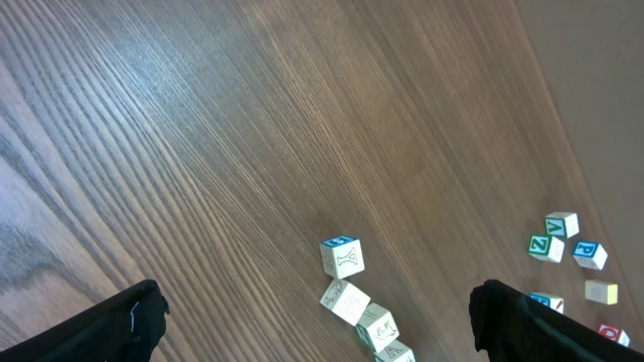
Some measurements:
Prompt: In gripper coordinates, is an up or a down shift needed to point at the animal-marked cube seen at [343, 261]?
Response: Down.

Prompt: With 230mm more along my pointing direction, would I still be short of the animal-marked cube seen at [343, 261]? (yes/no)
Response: No.

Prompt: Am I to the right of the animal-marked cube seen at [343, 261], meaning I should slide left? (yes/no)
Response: No.

